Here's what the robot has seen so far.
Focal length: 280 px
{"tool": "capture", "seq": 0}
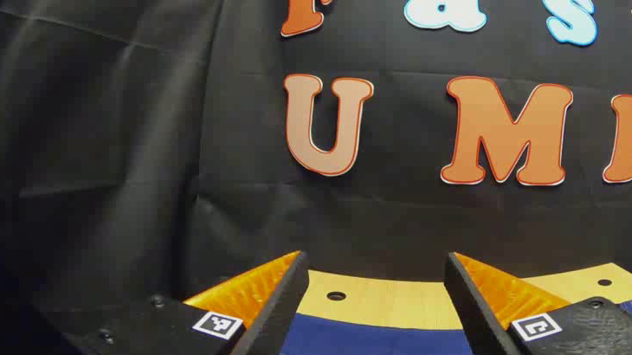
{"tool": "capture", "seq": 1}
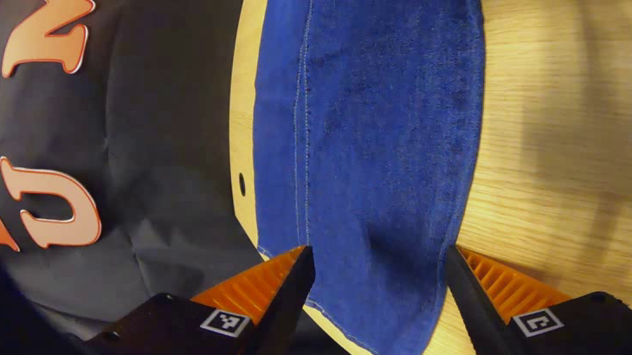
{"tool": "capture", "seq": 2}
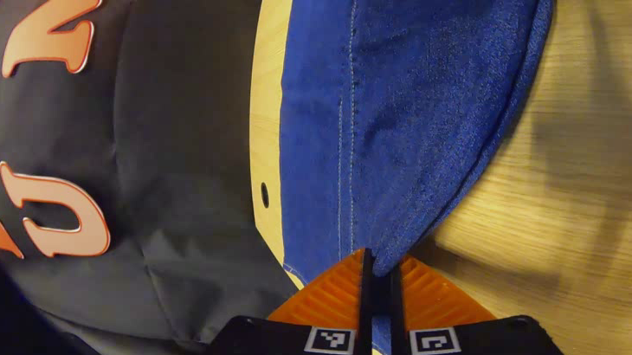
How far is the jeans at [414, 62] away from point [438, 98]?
Close to 33 millimeters.

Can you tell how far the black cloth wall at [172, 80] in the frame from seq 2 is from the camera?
I'd estimate 584 millimeters.

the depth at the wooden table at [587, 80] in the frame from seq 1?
About 63 millimeters.

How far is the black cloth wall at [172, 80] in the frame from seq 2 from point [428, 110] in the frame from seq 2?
Just about 649 millimeters.

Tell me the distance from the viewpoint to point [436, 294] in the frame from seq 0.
Maybe 754 millimeters.

